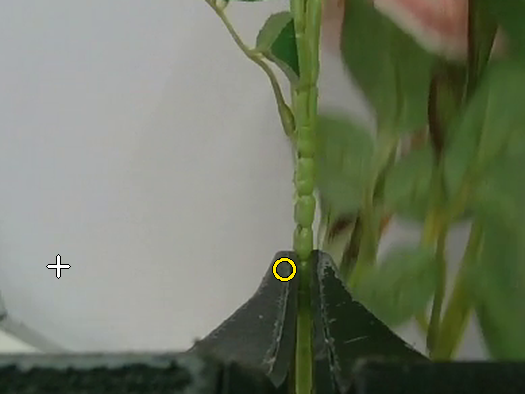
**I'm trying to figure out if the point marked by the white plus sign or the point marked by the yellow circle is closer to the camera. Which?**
The point marked by the yellow circle.

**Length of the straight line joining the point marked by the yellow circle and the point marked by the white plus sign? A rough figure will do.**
55 cm.

